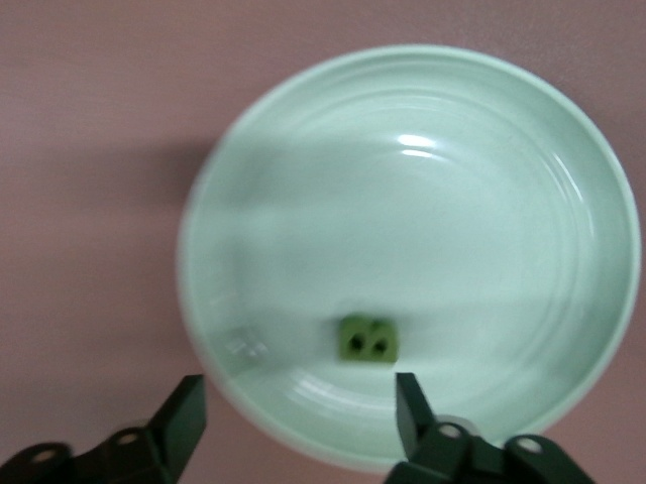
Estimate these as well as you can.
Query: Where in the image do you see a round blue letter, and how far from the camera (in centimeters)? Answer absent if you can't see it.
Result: absent
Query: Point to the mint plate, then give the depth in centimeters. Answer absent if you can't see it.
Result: (454, 202), 18.1 cm
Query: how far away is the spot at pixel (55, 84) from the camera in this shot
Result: 18.2 cm
